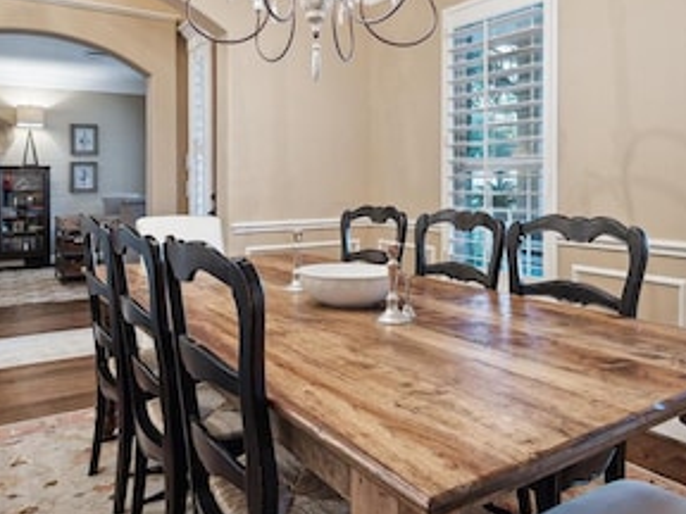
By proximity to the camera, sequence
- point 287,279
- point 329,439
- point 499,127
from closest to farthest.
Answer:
point 329,439 < point 287,279 < point 499,127

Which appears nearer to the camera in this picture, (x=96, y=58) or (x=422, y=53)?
(x=422, y=53)

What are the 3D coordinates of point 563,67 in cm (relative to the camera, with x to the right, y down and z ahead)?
(117, -101, 302)

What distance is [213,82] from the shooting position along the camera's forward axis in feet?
13.8

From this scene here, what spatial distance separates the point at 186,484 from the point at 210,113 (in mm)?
3142

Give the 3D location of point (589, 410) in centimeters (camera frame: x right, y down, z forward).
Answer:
(44, 27, 108)

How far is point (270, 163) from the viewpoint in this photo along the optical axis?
4139 millimetres

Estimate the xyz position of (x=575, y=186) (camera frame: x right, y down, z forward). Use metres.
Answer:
(1.22, -0.38, 3.05)

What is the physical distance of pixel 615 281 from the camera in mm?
2936

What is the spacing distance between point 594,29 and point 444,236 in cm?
159

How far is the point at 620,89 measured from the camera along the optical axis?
2761 millimetres

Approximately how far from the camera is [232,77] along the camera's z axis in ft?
12.9

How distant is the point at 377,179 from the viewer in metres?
4.46

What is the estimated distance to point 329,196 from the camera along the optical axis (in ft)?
14.5

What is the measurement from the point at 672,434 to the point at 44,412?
123 inches

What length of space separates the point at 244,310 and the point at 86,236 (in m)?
1.41

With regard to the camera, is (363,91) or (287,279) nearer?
(287,279)

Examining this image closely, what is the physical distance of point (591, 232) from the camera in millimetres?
1894

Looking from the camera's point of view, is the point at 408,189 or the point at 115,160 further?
the point at 115,160

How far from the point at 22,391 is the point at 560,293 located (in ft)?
10.1

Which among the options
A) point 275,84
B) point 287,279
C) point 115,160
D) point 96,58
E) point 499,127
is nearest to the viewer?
point 287,279

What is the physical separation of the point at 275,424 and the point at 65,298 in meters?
5.85

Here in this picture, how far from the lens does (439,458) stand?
3.02 feet
